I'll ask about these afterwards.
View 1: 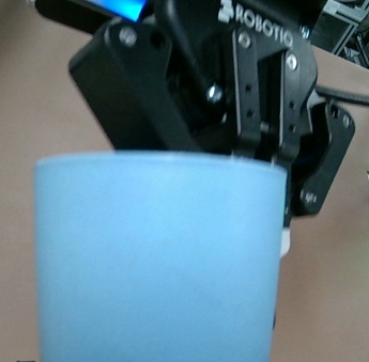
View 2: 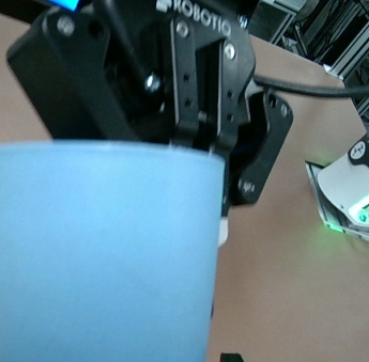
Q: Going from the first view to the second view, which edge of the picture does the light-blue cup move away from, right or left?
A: right
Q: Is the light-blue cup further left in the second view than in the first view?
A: yes
